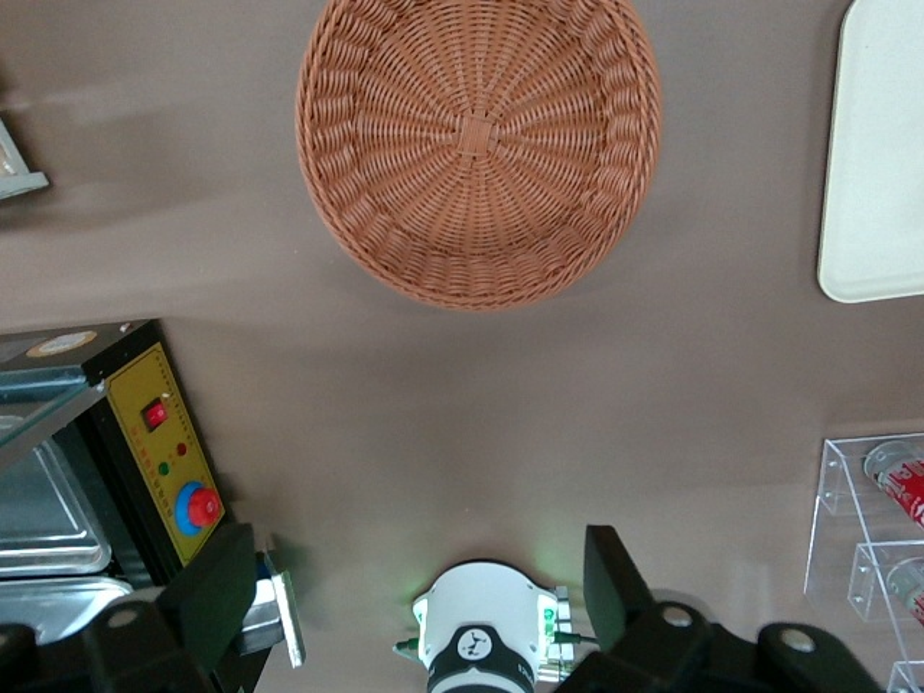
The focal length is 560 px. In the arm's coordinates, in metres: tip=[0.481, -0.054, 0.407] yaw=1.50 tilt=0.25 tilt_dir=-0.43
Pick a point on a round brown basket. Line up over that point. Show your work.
Round brown basket: pixel (480, 133)
Where the gripper would land: (487, 246)
Gap right in the image ≈ -0.006 m
Gap up in the image ≈ 0.100 m
Image right, in the arm's axes = (cos(yaw), sin(yaw)) = (cos(1.50), sin(1.50)) = (0.071, 0.997)
Image up, in the arm's axes = (-sin(yaw), cos(yaw)) = (-0.997, 0.071)
Move = gap right × image right + gap up × image up = -0.006 × (0.071, 0.997) + 0.100 × (-0.997, 0.071) = (-0.100, 0.001) m
Goal = tip + move = (0.481, -0.054) + (-0.100, 0.001) = (0.381, -0.053) m
Length of the move = √((-0.100)² + 0.001²) = 0.100 m
Lined up before moving (within 0.02 m)? 0.100 ≥ 0.02, so no
